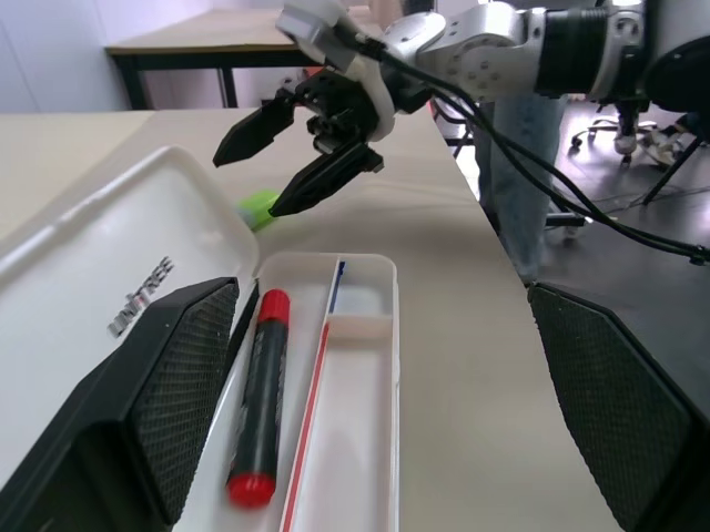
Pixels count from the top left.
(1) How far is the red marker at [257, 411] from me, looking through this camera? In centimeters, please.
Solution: 18.1 centimeters
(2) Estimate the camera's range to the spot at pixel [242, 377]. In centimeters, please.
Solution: 21.0 centimeters
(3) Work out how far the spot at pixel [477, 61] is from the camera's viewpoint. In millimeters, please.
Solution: 293 millimeters
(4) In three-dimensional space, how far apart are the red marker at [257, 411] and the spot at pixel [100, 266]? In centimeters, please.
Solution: 8.7 centimeters
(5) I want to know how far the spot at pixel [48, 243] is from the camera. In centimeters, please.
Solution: 15.3 centimeters
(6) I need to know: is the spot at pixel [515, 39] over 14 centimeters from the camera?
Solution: Yes
